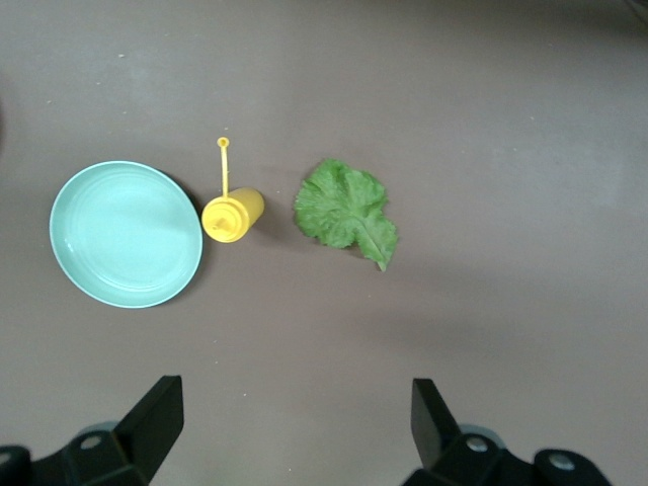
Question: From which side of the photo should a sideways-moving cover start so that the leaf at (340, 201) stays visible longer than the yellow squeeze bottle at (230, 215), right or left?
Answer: left

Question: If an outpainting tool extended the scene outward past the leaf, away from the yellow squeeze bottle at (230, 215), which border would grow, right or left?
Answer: right

